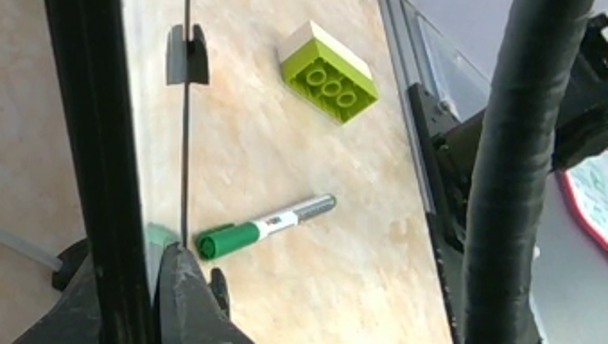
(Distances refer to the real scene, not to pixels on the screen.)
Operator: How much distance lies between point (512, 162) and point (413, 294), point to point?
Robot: 42.1 centimeters
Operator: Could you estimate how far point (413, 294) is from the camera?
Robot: 50.8 centimeters
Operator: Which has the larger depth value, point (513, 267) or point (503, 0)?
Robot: point (503, 0)
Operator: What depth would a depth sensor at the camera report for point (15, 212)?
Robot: 27.1 centimeters
